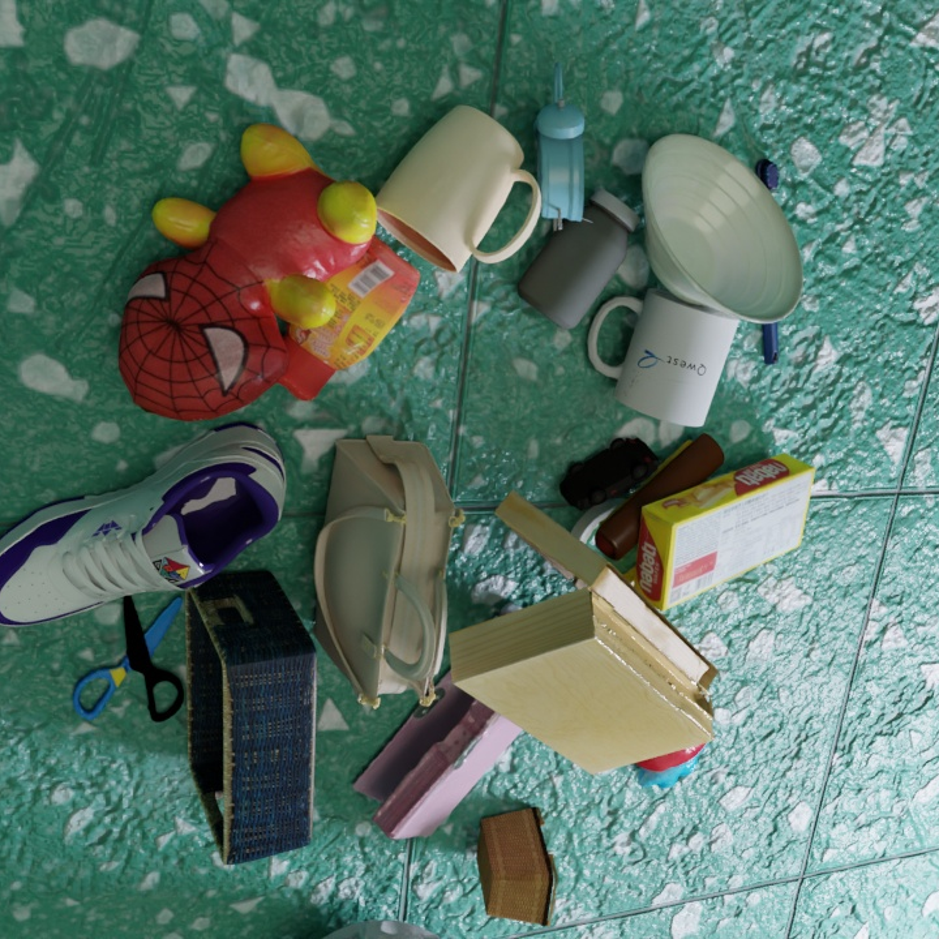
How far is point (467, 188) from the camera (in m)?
0.850
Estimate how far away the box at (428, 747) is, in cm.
111.5
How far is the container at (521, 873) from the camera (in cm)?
116.4
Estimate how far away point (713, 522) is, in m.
1.094
